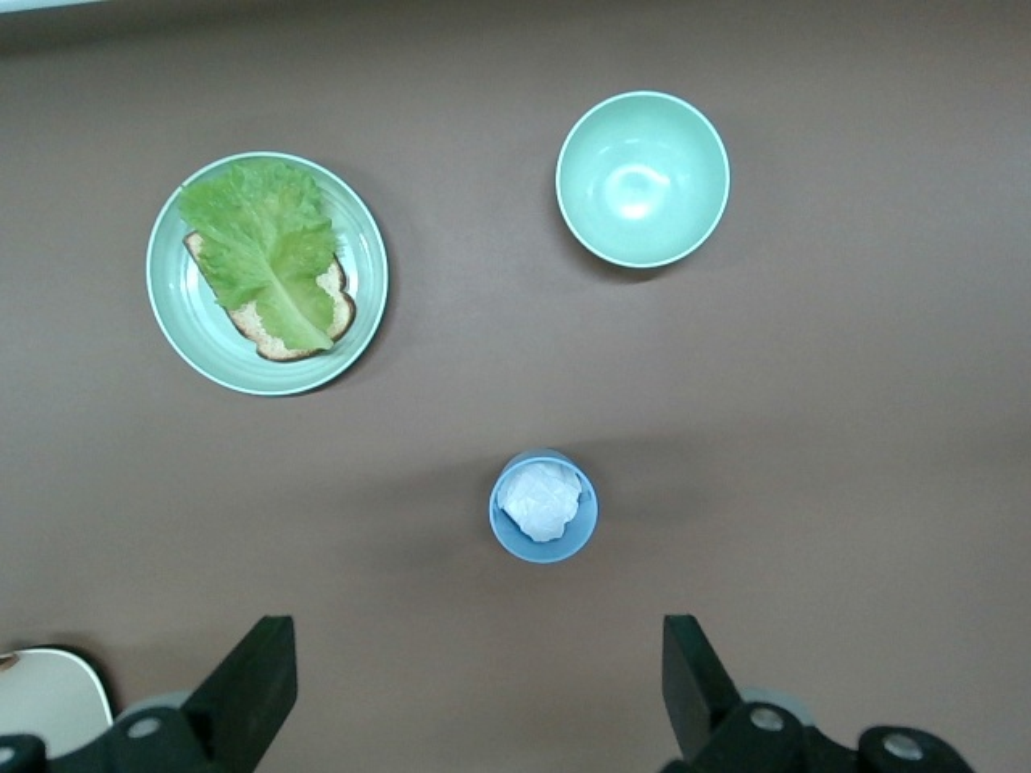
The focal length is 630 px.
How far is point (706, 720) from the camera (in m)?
0.115
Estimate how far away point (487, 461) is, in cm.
55.5
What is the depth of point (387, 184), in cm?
53.4
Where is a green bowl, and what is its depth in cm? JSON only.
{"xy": [641, 176], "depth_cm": 52.2}
